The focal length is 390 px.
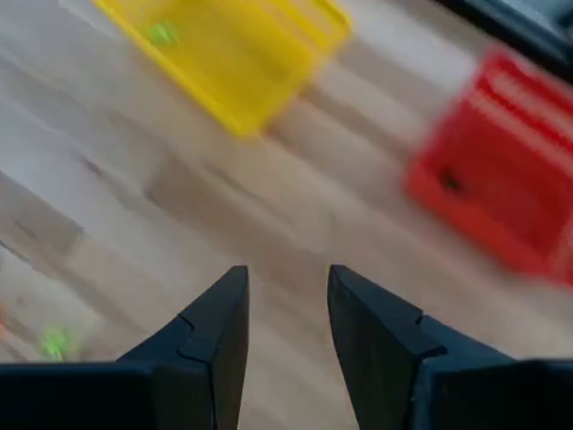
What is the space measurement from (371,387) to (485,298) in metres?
0.271

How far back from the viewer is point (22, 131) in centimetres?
27.9

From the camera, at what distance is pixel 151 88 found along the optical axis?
29.7 centimetres

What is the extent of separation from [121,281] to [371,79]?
25.4 centimetres

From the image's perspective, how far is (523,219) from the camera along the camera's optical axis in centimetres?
32.1

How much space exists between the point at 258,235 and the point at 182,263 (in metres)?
0.060

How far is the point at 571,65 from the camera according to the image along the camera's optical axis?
327mm

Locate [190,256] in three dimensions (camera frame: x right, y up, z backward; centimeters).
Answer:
(-7.2, -3.1, -28.3)

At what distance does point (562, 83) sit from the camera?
0.340 m

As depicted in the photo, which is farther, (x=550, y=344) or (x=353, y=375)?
(x=550, y=344)

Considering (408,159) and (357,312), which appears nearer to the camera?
(357,312)

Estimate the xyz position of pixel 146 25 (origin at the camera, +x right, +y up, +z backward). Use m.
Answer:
(-0.111, 0.150, -0.297)

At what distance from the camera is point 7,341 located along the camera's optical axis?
0.257 m

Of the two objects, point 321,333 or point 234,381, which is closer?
point 234,381

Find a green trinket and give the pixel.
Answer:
(54, 344)

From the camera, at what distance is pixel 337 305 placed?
95 mm

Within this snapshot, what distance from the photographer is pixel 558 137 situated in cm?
30.4

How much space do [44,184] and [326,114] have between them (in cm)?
22.4
